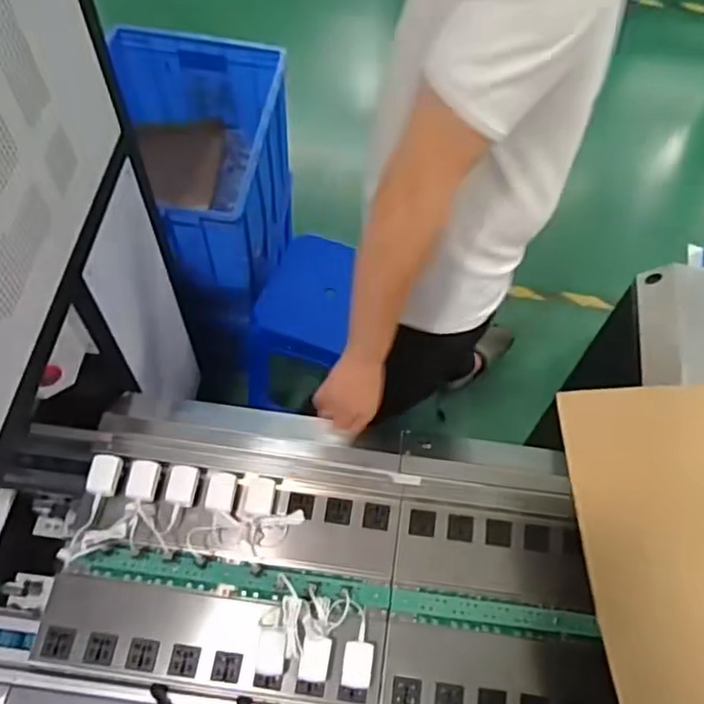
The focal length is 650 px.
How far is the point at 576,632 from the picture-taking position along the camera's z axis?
0.891 metres

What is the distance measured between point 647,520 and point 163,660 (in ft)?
2.257

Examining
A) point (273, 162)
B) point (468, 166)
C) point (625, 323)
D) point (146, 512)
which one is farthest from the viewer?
point (273, 162)

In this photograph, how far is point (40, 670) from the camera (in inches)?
33.65

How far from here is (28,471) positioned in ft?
3.356

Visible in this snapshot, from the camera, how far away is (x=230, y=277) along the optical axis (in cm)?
148.1

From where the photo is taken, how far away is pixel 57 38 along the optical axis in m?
0.849

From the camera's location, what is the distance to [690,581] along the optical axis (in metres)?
0.780

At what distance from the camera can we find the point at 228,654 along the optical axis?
86.6 cm

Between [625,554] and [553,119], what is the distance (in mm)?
543

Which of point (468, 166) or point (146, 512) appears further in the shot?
point (146, 512)

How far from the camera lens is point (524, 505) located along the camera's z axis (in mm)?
989

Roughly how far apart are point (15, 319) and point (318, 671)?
1.961ft

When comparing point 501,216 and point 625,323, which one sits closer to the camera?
point 501,216

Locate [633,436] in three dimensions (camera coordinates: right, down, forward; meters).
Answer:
(0.375, 0.114, 0.846)

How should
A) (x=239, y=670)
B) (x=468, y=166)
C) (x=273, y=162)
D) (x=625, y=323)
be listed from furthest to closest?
(x=273, y=162), (x=625, y=323), (x=239, y=670), (x=468, y=166)

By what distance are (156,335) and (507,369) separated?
0.955 meters

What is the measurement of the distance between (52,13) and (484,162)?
541 mm

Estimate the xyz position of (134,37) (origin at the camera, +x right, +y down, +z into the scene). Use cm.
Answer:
(-50.7, -72.1, 163.4)

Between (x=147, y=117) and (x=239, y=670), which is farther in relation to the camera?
(x=147, y=117)

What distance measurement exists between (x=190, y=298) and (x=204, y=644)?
784 millimetres

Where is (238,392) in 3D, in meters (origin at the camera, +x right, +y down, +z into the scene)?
(-0.286, 0.110, 1.647)

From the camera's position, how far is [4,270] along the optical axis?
77.1 centimetres
